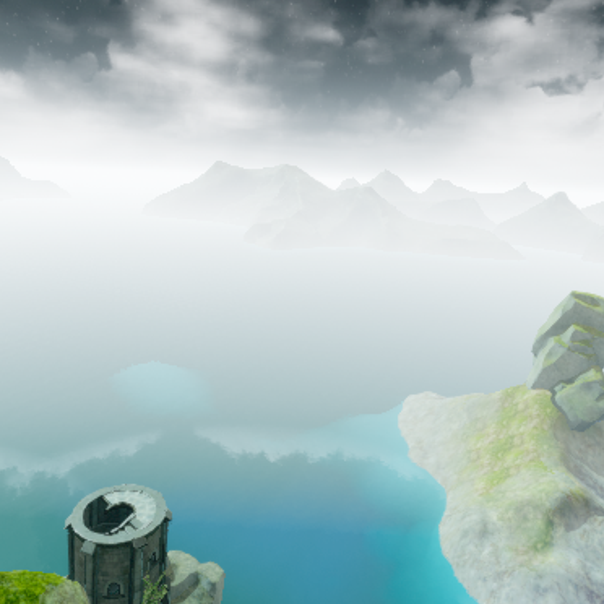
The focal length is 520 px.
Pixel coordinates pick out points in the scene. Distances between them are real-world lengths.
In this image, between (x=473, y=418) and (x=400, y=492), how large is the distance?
51.4 feet

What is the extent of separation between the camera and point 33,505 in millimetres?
80445

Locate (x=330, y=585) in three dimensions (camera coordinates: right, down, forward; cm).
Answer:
(269, 3095, 6372)

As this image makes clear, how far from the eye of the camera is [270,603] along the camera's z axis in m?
64.7

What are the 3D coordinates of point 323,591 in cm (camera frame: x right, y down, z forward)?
(193, 3117, 6278)

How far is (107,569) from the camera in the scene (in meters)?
38.4

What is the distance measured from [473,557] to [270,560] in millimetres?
25633

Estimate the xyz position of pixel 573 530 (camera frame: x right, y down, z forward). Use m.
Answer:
(27.64, 22.93, 60.08)

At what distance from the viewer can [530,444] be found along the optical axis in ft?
238

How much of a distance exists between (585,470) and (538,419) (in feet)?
24.4

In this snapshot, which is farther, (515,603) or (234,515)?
(234,515)

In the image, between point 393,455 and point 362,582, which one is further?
point 393,455

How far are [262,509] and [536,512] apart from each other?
1469 inches

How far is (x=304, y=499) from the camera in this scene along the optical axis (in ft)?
275

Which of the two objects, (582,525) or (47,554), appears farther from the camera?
(47,554)

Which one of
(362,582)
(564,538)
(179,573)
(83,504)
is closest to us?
(83,504)

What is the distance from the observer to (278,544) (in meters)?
74.1

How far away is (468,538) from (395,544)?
1083 centimetres

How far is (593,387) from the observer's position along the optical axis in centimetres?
7474

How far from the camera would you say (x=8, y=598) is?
4.46 m

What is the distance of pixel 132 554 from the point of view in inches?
1513

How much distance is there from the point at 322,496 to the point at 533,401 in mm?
33165

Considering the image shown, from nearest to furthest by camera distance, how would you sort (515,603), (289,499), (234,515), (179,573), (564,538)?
(179,573)
(515,603)
(564,538)
(234,515)
(289,499)
